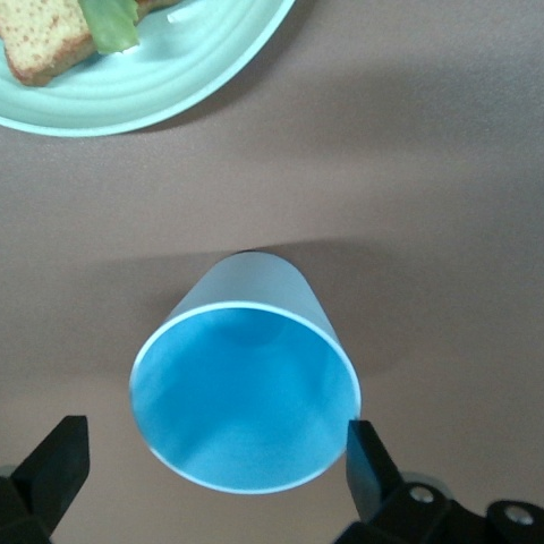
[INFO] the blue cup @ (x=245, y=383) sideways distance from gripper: Right by 0.010 m.
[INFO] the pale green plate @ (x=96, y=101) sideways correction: Left by 0.051 m.
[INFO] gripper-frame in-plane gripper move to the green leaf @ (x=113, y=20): Left by 0.035 m and up by 0.150 m.
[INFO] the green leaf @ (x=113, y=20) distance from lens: 0.148 m.
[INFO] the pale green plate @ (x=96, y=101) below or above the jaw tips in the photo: Above.
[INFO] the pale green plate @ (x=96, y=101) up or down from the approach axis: Up.
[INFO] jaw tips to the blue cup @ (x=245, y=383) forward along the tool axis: 0.046 m.
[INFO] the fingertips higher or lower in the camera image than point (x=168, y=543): Higher.
